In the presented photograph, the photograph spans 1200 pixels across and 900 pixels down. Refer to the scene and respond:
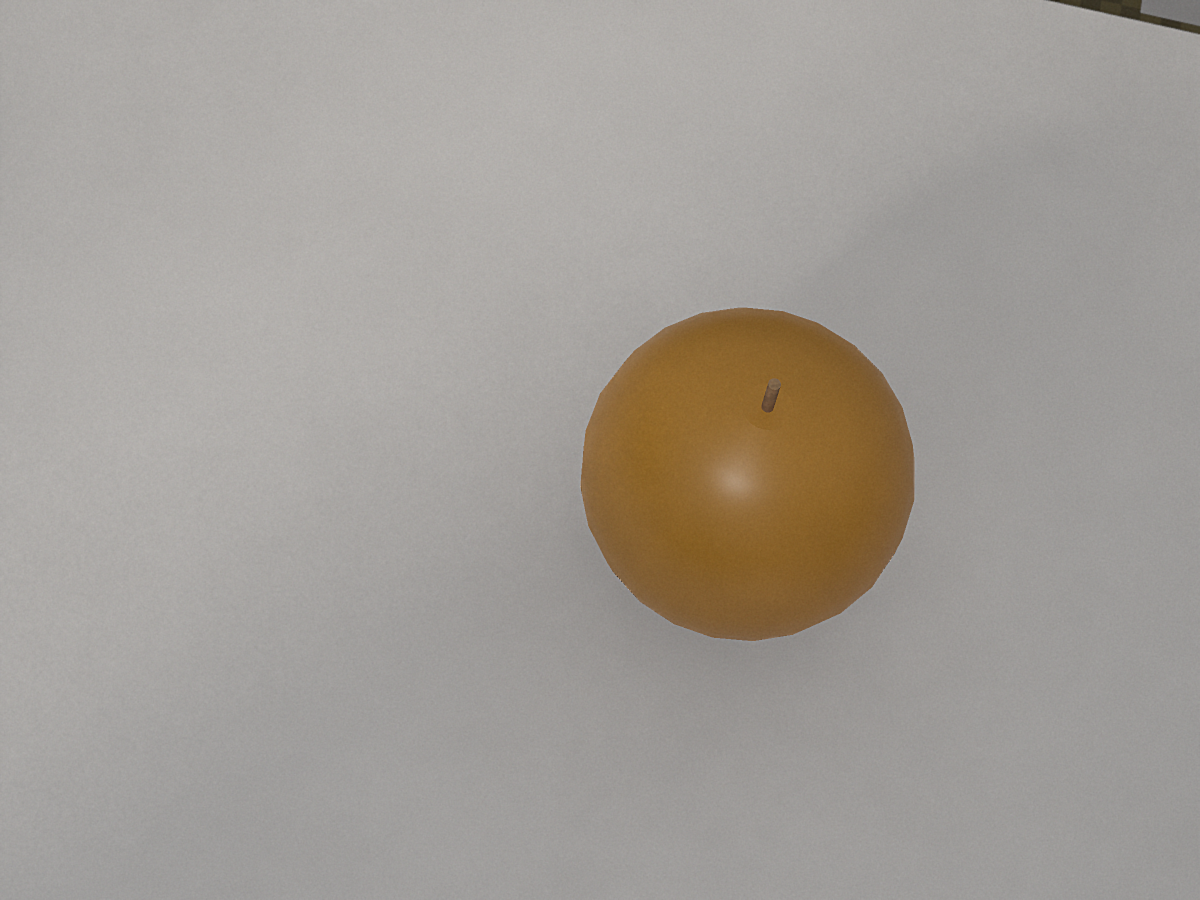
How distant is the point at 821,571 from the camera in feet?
1.328

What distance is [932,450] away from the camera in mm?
472

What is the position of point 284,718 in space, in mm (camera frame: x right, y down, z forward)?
(-68, 58, 436)

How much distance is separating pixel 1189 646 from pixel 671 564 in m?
0.130

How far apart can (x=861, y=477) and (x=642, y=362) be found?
2.02 inches

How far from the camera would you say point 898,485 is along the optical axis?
0.412 meters

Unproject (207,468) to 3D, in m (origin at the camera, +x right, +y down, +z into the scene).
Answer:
(-0.089, 0.004, 0.460)

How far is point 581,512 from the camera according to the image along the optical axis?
461 millimetres

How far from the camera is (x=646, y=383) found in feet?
1.350

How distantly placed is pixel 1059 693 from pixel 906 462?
73 millimetres

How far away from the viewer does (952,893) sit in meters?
0.429

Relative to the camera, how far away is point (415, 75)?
1.665 ft

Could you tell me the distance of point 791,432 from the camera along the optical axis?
0.400m

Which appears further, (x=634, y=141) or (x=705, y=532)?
(x=634, y=141)

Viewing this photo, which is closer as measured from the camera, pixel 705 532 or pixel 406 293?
pixel 705 532

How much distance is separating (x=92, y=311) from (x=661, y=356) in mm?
145

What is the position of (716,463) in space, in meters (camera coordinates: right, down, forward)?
(0.023, 0.003, 0.398)

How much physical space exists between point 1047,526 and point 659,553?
0.109m

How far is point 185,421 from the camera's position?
0.464 meters

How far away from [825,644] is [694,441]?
0.245 feet

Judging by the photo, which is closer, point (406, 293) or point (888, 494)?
point (888, 494)
